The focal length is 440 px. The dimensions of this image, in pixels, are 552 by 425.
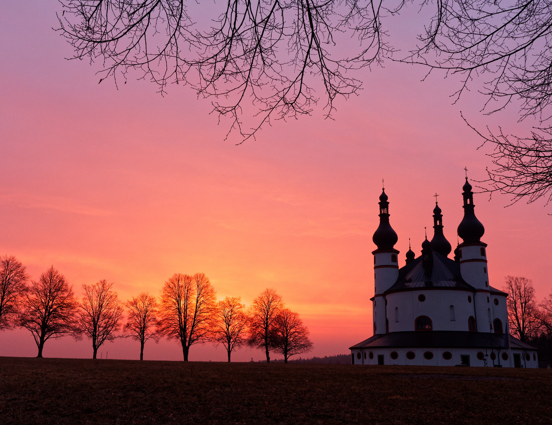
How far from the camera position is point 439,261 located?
59949mm

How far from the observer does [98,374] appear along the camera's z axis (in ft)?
61.8

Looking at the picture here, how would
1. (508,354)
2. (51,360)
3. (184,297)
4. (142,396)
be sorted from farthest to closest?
1. (184,297)
2. (508,354)
3. (51,360)
4. (142,396)

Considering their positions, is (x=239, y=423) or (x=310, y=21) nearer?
(x=310, y=21)

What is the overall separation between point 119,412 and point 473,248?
55.5m

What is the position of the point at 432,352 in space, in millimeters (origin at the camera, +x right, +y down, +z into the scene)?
(18052, 16215, 50544)

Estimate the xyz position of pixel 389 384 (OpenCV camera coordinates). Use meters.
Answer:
(4.42, 6.76, 17.10)

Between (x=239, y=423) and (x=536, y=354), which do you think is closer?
(x=239, y=423)

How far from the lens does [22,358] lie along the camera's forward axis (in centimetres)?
4142

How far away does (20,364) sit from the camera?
1024 inches

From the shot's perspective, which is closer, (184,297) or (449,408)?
(449,408)

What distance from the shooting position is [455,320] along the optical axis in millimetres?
53994

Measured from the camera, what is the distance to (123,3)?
16.7 feet

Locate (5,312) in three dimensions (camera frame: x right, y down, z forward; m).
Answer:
(-32.00, 11.91, 50.63)

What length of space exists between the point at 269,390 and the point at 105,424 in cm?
632

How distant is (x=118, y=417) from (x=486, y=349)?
49.9 meters

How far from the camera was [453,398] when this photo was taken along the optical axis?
1387 cm

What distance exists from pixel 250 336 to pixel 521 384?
57.2m

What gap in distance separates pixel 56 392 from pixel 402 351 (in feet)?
149

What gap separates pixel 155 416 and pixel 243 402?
9.35 feet

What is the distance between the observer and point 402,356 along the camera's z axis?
170 feet

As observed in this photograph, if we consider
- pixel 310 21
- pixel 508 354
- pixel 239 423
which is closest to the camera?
pixel 310 21

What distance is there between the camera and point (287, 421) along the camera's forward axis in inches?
431
